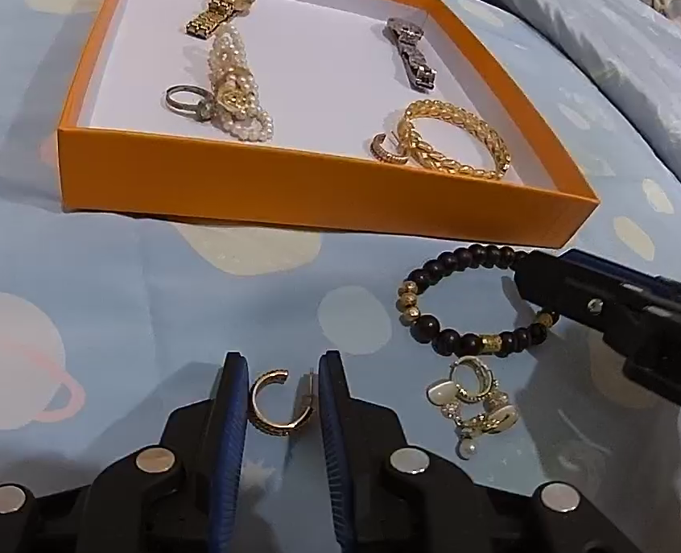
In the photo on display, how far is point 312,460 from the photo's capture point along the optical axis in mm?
122

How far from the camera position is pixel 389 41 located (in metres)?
0.290

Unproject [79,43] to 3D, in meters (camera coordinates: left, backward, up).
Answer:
(0.120, -0.189, 0.108)

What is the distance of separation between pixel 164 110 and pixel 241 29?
0.092m

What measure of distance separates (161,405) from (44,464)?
34 mm

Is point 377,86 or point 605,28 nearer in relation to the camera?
point 377,86

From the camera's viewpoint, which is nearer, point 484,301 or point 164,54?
point 484,301

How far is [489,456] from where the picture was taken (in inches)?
5.50

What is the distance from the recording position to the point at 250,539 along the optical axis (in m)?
0.105

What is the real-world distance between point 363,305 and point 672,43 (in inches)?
35.96

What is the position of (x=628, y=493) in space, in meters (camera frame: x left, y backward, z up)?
(-0.107, -0.147, -0.080)

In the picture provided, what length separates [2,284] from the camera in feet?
0.379

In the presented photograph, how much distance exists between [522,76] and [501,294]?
0.780 feet

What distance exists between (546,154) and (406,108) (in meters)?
0.075

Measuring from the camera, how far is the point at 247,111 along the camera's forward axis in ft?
0.604

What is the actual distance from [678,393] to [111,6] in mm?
247

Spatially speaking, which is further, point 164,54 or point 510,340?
point 164,54

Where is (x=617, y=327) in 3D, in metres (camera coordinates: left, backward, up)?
(-0.083, -0.131, -0.016)

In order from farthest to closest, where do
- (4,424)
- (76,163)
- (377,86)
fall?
(377,86), (76,163), (4,424)

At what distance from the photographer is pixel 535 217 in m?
0.189

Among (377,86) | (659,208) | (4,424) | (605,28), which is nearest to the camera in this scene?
(4,424)

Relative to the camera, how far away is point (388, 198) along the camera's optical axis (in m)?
0.162

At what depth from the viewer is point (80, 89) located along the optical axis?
0.138 metres
